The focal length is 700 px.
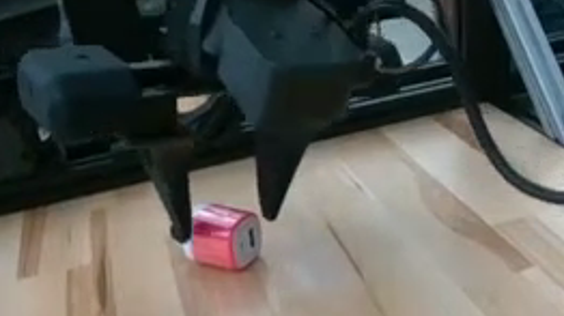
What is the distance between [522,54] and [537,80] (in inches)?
0.95

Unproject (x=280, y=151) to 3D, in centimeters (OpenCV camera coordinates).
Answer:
(0.0, -0.3, 37.3)

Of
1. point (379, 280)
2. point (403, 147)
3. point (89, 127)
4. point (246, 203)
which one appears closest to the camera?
point (89, 127)

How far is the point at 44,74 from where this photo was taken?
30.3 cm

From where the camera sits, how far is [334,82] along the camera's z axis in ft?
0.97

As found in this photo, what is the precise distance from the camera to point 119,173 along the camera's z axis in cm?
50.5

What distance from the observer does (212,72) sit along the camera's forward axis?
32.8 cm

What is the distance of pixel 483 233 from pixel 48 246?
0.873ft

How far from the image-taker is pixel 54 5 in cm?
46.9

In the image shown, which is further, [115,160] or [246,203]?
[115,160]

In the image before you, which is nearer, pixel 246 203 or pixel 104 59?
pixel 104 59

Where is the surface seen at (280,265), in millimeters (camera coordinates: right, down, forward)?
(0, 60, 384)

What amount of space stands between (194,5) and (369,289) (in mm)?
161

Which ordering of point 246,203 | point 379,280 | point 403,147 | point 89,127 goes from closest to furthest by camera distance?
1. point 89,127
2. point 379,280
3. point 246,203
4. point 403,147

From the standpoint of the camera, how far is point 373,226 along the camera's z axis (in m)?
0.41

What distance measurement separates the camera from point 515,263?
0.35m

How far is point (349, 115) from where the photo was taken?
1.760 feet

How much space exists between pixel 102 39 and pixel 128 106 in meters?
0.52

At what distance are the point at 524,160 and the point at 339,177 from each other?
0.12 m

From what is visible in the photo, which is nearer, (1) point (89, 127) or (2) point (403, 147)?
(1) point (89, 127)

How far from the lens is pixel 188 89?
1.093 feet

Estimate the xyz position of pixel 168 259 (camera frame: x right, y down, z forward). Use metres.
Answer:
(-0.065, 0.059, 0.409)

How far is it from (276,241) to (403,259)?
78 millimetres
